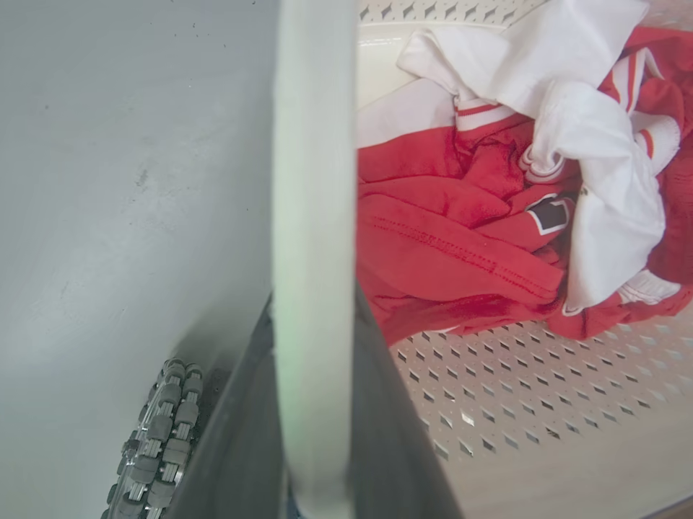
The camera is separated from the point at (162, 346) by 421mm.
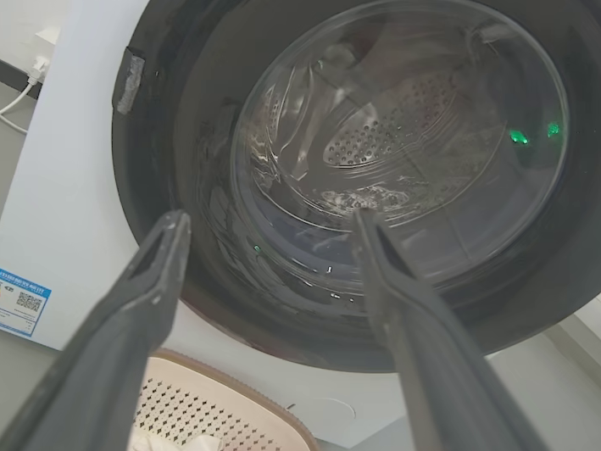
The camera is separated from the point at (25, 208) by 420mm.
